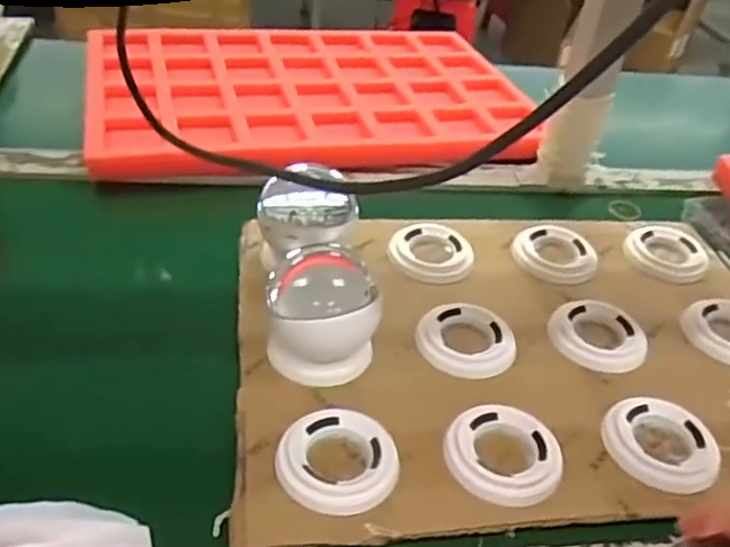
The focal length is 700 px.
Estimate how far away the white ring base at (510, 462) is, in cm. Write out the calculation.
Edges: (443, 456), (563, 456)
True size: about 7.4 cm
Size in the image = 563 - 443 = 120 px
Depth = focal length * true size / size in the image = 700 * 7.4 / 120 = 43.2 cm
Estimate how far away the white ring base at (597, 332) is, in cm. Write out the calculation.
Edges: (549, 317), (645, 359)
True size: about 7.9 cm
Size in the image = sqrt((645 - 549)^2 + (359 - 317)^2) = 105 px
Depth = focal length * true size / size in the image = 700 * 7.9 / 105 = 52.7 cm
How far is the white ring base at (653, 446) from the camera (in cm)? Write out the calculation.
Edges: (604, 446), (718, 446)
True size: about 7.4 cm
Size in the image = 718 - 604 = 114 px
Depth = focal length * true size / size in the image = 700 * 7.4 / 114 = 45.4 cm
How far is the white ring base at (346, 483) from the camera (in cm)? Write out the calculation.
Edges: (273, 462), (399, 462)
True size: about 7.5 cm
Size in the image = 399 - 273 = 126 px
Depth = focal length * true size / size in the image = 700 * 7.5 / 126 = 41.7 cm
